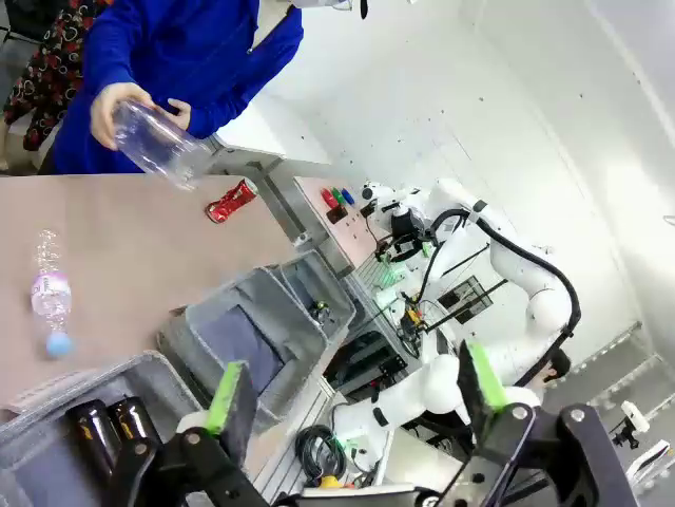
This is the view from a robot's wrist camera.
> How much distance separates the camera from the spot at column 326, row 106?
333.9 cm
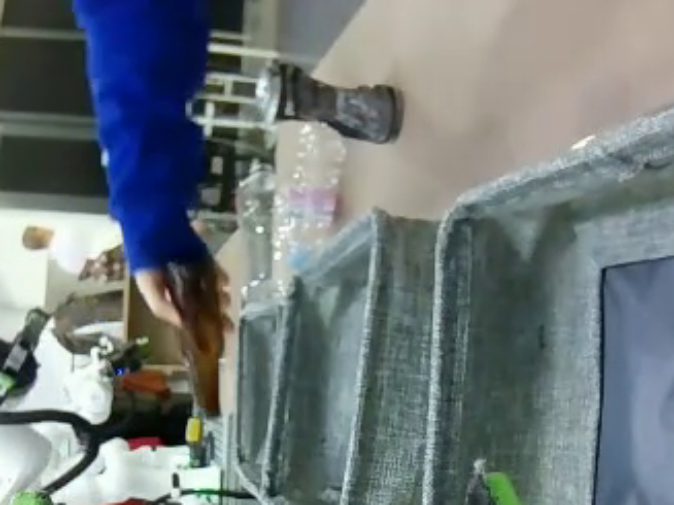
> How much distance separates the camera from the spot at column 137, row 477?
244.9 cm
